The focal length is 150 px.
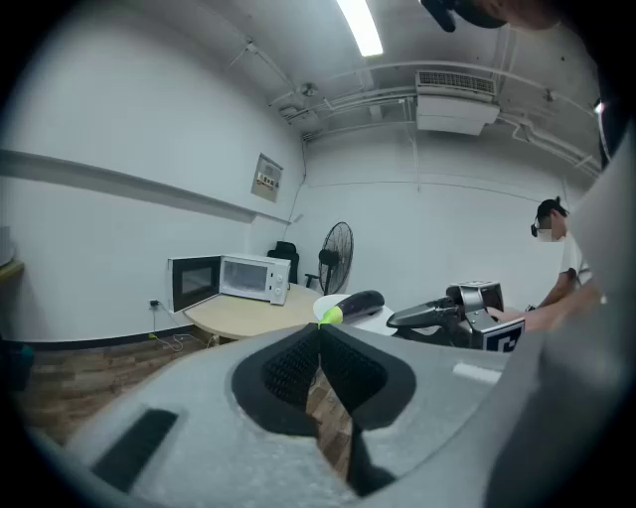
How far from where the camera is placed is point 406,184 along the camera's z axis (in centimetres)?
168.5

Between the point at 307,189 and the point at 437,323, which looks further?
the point at 307,189

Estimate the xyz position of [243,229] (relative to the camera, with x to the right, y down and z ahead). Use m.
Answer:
(-0.929, -0.284, 1.798)

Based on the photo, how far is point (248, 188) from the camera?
1606 mm

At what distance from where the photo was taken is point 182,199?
1.103m

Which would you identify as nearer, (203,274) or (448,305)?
(448,305)

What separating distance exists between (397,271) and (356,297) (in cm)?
173.1

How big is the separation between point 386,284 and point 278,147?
2.360 metres

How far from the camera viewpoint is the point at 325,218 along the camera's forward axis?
2.199 meters

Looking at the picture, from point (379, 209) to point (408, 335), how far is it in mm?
1909

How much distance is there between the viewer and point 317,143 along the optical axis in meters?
2.308

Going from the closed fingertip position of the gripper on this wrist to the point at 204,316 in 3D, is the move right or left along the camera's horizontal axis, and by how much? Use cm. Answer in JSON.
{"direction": "left", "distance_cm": 52.6}

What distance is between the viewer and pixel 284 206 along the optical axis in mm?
2186

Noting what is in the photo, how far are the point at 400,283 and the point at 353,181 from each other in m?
1.535

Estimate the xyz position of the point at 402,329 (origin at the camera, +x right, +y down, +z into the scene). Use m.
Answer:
(0.135, 0.123, 0.201)

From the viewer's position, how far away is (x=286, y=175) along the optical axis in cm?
211.0

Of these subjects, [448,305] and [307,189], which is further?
[307,189]

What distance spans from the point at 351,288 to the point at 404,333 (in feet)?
5.964

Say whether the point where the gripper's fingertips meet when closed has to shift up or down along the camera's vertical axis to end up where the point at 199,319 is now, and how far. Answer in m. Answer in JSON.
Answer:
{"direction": "down", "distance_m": 0.246}

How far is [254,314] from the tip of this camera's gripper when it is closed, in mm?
740

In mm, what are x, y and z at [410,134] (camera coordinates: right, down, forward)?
(1293, -1621, 1551)

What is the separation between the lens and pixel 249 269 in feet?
3.648

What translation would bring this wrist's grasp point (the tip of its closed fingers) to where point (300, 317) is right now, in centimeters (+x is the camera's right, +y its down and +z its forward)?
(-9.5, 30.4, 65.7)

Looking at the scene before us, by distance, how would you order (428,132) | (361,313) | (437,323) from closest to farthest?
(437,323)
(361,313)
(428,132)

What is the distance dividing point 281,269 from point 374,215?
1.510 m

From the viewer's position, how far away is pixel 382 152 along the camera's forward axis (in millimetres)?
1825

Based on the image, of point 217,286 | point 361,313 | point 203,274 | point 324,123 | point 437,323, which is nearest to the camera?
point 437,323
